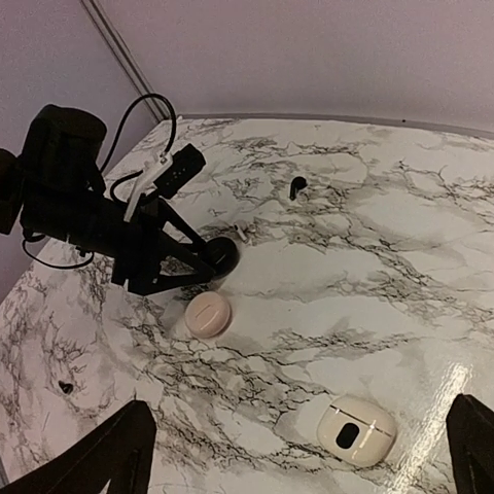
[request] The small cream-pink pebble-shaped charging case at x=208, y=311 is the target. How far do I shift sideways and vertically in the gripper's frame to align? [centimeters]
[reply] 8.8 to the left / 11.8 down
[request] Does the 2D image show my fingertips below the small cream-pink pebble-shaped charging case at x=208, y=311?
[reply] yes
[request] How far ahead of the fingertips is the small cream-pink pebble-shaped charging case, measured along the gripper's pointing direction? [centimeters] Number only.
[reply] 21.1
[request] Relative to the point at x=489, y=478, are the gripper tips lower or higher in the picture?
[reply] higher
